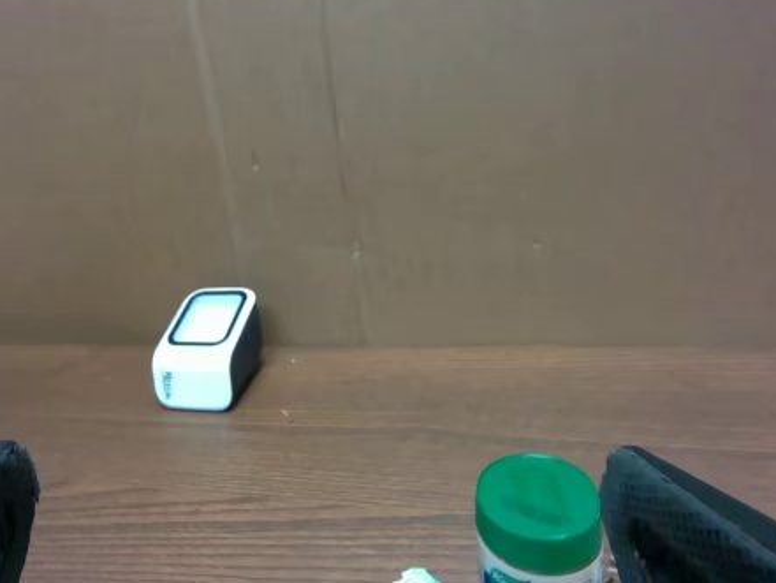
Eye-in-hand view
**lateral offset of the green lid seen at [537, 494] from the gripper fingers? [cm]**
right by 11.1

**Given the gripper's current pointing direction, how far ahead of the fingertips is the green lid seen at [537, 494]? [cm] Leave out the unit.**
15.8

